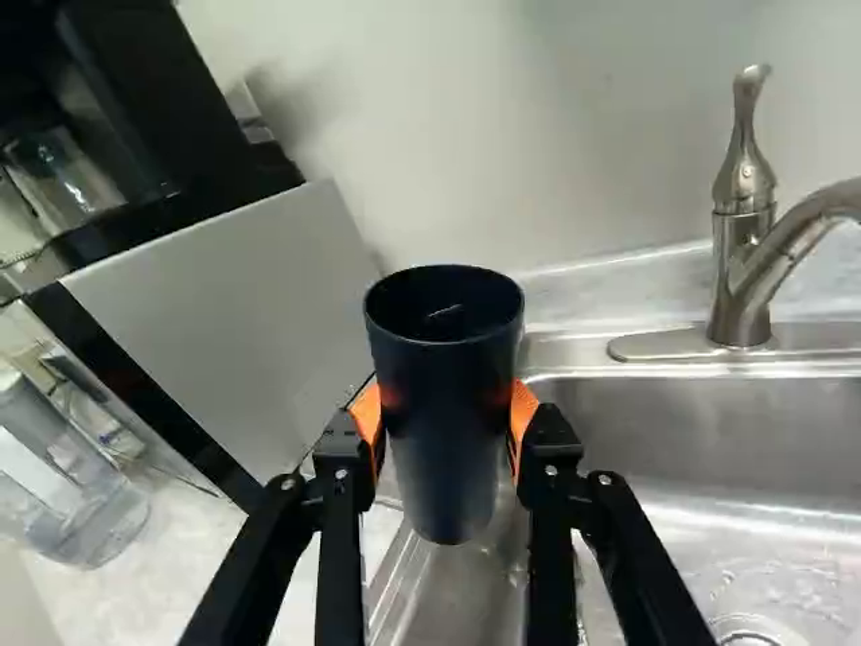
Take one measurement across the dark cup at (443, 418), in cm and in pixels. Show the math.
True span ≈ 14.6 cm
Opposite edges: (443, 265), (443, 543)
Apparent span = 543 − 265 = 278 px
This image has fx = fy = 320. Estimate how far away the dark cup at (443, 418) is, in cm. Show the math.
Depth = focal length × true span / apparent span = 320 × 14.6 / 278 = 16.8 cm
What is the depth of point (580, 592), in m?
0.394
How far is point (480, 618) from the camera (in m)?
0.283
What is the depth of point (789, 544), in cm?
34.8
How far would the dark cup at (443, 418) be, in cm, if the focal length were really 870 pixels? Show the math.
Depth = focal length × true span / apparent span = 870 × 14.6 / 278 = 45.7 cm
